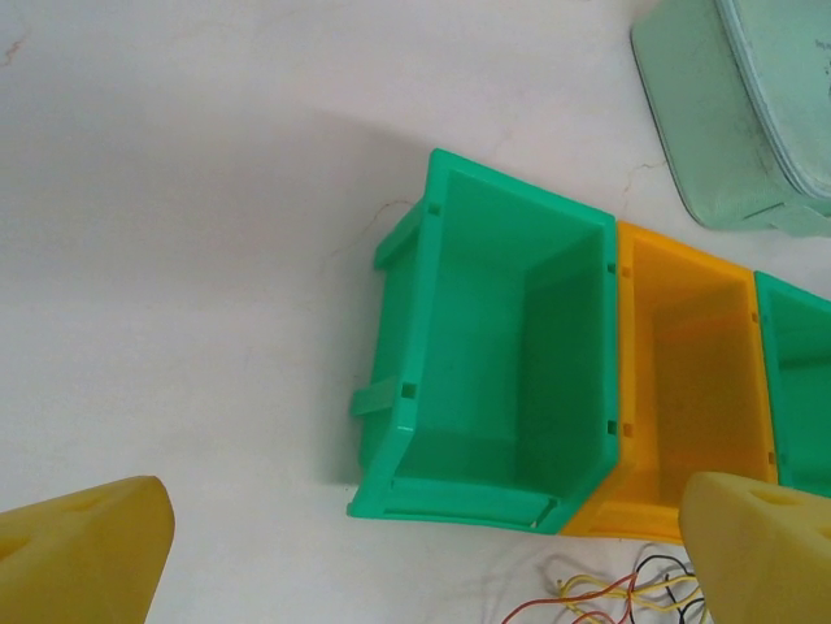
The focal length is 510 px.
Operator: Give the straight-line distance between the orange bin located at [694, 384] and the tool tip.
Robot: 32 cm
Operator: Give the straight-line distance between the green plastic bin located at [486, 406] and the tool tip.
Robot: 23 cm
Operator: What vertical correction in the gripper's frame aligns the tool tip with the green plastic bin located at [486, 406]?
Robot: down by 12 cm
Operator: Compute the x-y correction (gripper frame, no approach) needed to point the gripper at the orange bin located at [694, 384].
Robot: right by 19 cm; down by 12 cm
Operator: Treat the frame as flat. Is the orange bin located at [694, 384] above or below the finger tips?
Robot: above
